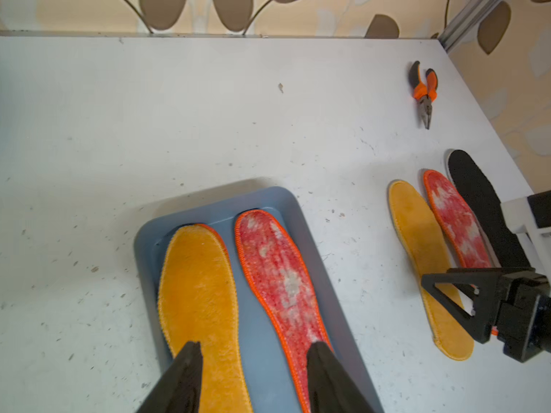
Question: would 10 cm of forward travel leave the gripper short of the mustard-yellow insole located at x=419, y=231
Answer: yes

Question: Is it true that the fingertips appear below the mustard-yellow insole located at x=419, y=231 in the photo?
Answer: Yes.

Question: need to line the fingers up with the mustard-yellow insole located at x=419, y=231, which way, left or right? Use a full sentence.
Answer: From the hand's current position, the mustard-yellow insole located at x=419, y=231 is to the right.

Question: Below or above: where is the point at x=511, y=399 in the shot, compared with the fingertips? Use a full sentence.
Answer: The point at x=511, y=399 appears below the fingertips in the shot.

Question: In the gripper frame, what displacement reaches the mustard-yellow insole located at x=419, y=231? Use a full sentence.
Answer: The fingertips will meet the mustard-yellow insole located at x=419, y=231 after a gripper-frame move of 24.2 cm to the right, 9.2 cm down and 24.6 cm forward.

